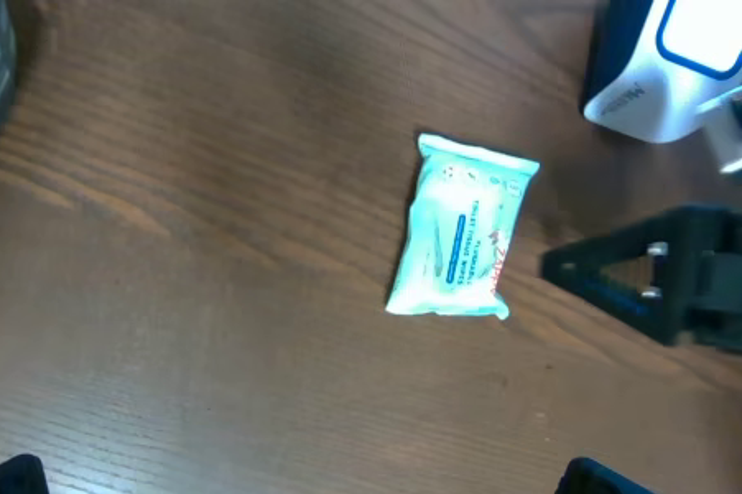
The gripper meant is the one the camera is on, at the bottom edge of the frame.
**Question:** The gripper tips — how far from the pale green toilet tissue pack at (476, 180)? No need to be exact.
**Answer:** 32 cm

